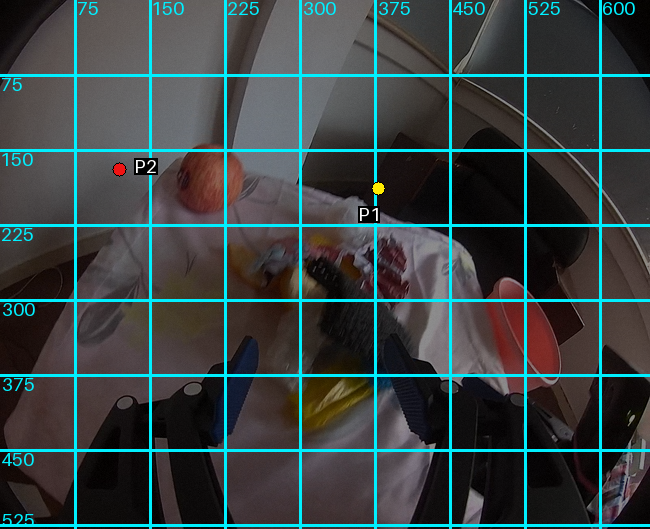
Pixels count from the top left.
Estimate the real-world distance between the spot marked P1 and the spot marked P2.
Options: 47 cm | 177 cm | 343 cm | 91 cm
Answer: 91 cm
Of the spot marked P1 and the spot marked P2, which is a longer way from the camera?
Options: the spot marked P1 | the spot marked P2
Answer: the spot marked P1
